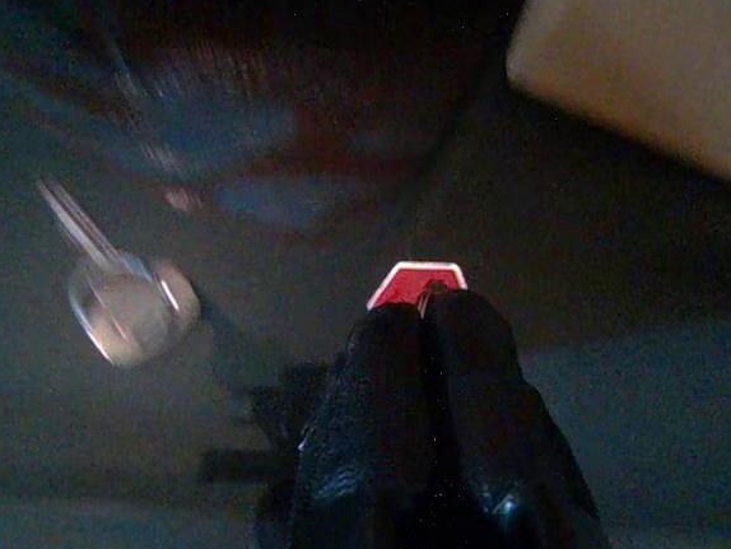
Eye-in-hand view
1. Tell me if the key at (120, 303) is farther away than the small red tag at (417, 280).
Yep
2. Can you estimate how far the key at (120, 303) is from the spot at pixel (265, 413)?
About 4.9 cm
3. Depth reading at the spot at pixel (389, 280)?
About 12.0 cm
4. Taking depth into account, what's the distance between the spot at pixel (389, 280) and the small red tag at (417, 280)?
About 0.7 cm
5. The spot at pixel (557, 292) and the spot at pixel (372, 391): which is further from the camera?
The spot at pixel (557, 292)
6. Using depth, how far is the spot at pixel (557, 292) from the spot at pixel (372, 391)?
About 11.0 cm
